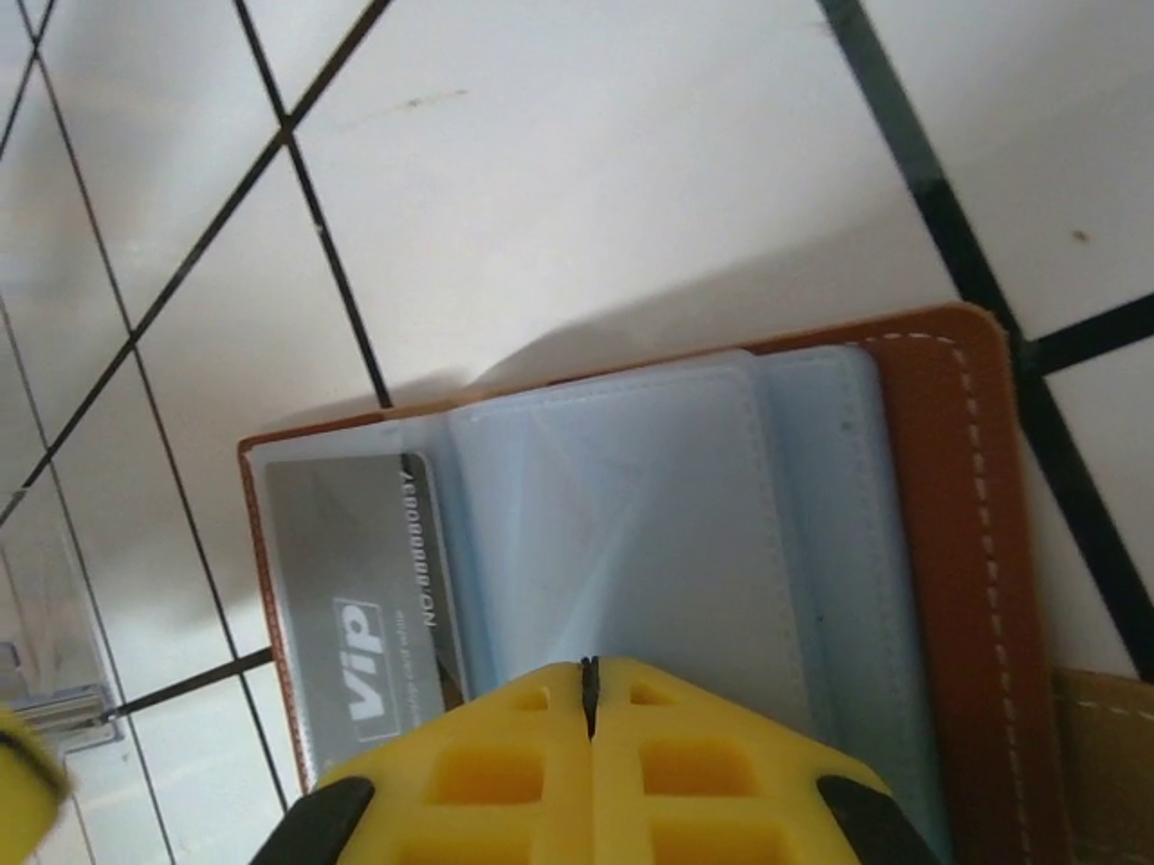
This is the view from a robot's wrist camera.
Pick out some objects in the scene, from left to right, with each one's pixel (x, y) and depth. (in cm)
- clear plastic box: [53, 669], 30.6 cm
- grey vip card: [361, 588], 13.2 cm

